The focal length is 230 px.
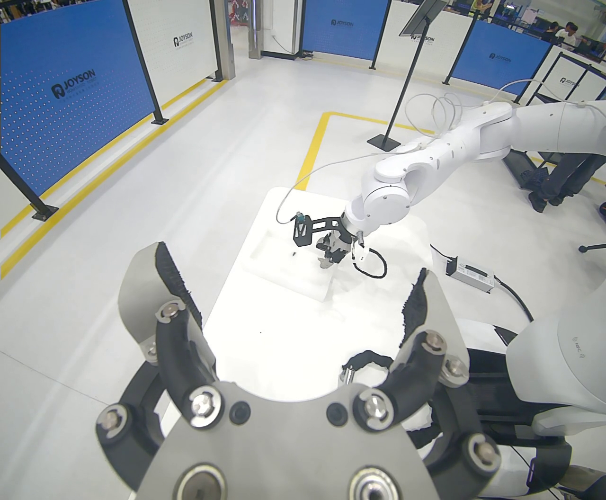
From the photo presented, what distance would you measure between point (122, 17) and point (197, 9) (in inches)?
47.76

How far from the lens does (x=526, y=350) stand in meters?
0.483

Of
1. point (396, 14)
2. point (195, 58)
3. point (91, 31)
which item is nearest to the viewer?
point (91, 31)

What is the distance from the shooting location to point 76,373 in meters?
0.979

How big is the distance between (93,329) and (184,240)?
679 millimetres

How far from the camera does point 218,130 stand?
238.7cm

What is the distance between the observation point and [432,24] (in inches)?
135.71

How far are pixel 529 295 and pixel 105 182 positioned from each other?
10.691 feet

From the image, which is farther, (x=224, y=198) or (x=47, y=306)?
(x=224, y=198)

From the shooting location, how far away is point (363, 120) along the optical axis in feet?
9.029

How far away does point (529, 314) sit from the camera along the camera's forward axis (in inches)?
51.25

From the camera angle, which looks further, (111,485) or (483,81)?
(483,81)

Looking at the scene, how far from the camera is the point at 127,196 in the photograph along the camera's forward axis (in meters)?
1.708

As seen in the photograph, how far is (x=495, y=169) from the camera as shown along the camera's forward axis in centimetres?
231.4

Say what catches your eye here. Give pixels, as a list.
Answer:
- clear tray (284, 283)

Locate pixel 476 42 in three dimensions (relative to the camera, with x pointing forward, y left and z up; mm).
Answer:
(3427, -3163, 3598)

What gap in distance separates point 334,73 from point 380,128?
6.668 feet

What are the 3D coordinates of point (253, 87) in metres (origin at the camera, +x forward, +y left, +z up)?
(3.204, 0.533, 2.414)
